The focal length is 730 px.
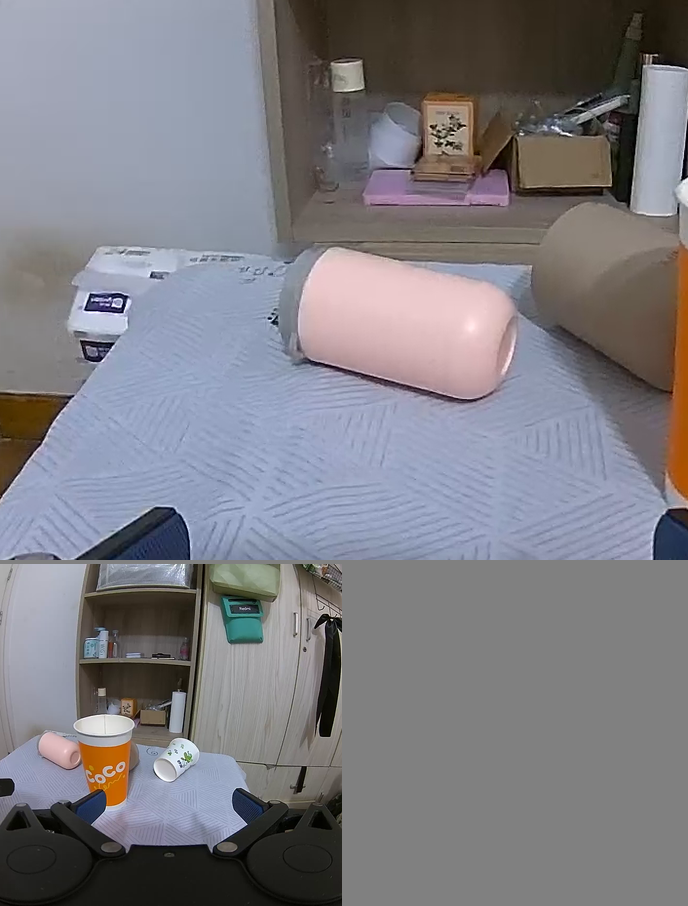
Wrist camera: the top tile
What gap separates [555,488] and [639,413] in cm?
6.8

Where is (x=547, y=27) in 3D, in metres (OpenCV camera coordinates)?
(0.260, -0.338, 0.888)

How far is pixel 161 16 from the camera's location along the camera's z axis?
101.8 centimetres

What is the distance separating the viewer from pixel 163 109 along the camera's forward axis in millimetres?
1076

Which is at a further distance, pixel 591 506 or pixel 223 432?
pixel 223 432

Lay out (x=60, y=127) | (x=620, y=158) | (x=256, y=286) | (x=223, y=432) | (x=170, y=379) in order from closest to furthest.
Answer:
(x=223, y=432) < (x=170, y=379) < (x=256, y=286) < (x=620, y=158) < (x=60, y=127)

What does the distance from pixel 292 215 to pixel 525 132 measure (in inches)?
11.87

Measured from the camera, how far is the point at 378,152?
2.971ft

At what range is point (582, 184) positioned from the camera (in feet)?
2.643

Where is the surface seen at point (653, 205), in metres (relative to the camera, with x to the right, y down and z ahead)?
(0.346, -0.091, 0.764)

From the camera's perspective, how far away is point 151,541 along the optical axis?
11.8 centimetres

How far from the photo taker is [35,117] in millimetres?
1112

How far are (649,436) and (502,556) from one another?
9.8cm

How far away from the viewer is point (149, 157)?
43.79 inches

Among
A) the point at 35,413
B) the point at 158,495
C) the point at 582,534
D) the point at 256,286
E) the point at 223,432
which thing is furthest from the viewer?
the point at 35,413

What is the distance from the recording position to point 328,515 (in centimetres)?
25.9

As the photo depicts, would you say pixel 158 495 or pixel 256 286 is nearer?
pixel 158 495

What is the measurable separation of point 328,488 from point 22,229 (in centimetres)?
109.6

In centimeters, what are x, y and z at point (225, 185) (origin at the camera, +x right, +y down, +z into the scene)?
(-18.4, -14.8, 111.1)

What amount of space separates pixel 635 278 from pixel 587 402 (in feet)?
0.210

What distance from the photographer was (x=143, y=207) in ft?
3.776

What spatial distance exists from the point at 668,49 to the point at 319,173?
0.452 m

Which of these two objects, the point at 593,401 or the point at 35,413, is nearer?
the point at 593,401
